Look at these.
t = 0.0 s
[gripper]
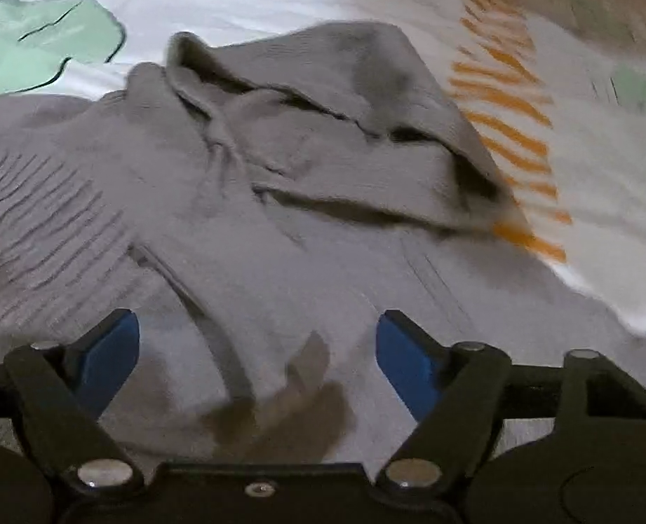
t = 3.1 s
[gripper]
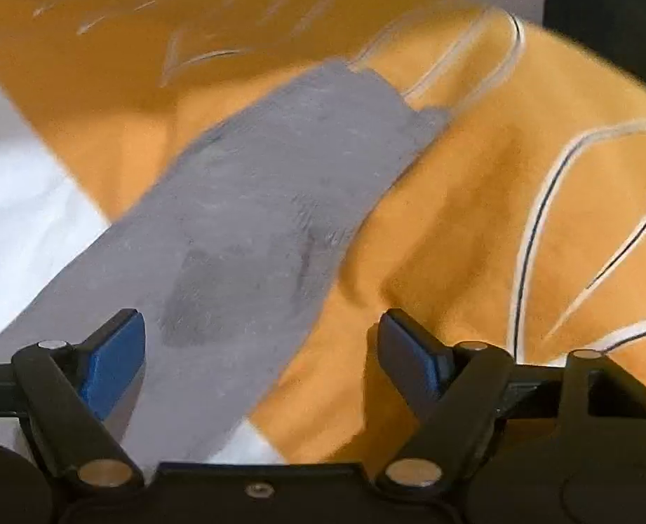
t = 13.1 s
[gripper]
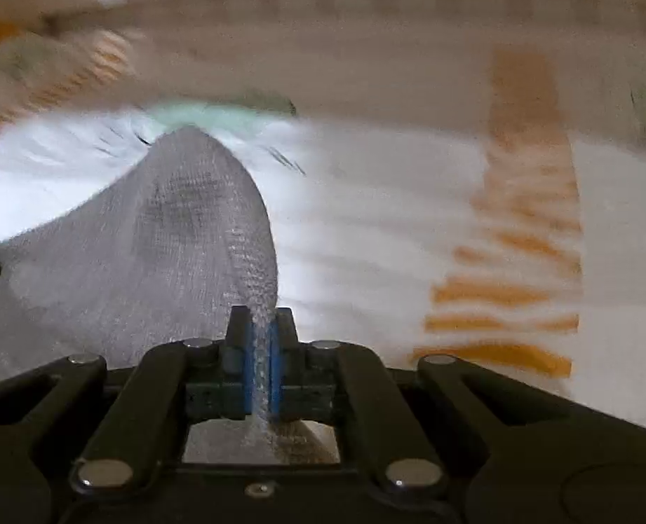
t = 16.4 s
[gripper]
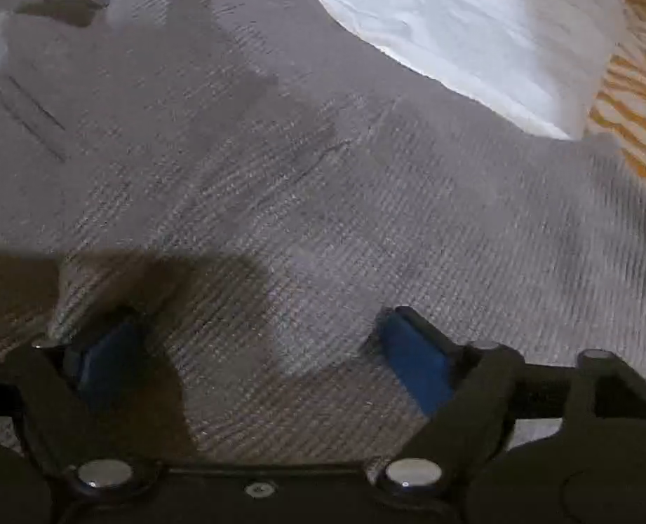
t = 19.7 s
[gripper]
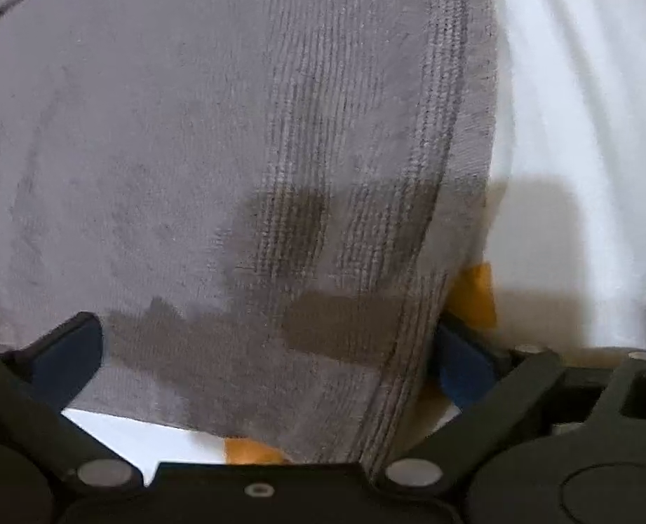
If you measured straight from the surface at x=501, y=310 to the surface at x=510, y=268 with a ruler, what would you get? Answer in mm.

~11 mm

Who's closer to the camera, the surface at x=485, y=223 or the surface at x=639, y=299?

The surface at x=639, y=299

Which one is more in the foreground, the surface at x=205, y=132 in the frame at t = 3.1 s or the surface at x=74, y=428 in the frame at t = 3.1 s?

The surface at x=74, y=428 in the frame at t = 3.1 s

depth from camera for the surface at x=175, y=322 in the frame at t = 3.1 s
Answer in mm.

~160 mm

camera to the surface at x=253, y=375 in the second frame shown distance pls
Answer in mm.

~147 mm

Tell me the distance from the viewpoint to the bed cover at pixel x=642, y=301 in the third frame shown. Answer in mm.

~310 mm

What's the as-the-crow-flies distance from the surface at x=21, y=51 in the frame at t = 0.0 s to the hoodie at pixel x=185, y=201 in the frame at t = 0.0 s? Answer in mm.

~225 mm

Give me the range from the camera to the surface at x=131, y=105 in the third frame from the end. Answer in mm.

~808 mm

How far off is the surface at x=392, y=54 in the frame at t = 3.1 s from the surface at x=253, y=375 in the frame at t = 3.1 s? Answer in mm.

~134 mm

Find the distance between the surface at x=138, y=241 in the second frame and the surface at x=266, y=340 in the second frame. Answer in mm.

~64 mm

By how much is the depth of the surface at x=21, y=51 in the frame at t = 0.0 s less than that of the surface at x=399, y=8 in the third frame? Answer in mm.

527 mm

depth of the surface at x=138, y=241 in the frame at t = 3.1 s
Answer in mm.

~179 mm

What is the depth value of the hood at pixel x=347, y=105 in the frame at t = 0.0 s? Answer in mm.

~355 mm

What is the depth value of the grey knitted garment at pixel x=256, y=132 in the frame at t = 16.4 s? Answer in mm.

~158 mm

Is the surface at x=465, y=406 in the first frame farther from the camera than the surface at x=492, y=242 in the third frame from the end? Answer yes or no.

No

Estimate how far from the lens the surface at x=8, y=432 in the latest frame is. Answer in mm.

~62 mm

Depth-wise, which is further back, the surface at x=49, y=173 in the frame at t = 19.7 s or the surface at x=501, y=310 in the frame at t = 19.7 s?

The surface at x=49, y=173 in the frame at t = 19.7 s

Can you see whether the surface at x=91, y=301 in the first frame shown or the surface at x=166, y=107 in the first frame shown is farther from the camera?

The surface at x=166, y=107 in the first frame shown

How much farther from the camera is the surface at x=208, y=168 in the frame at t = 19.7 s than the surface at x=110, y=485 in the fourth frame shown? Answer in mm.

133 mm

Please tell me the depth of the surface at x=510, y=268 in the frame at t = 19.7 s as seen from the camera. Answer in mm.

~131 mm

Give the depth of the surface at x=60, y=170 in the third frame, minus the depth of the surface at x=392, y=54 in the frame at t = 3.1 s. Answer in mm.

406 mm

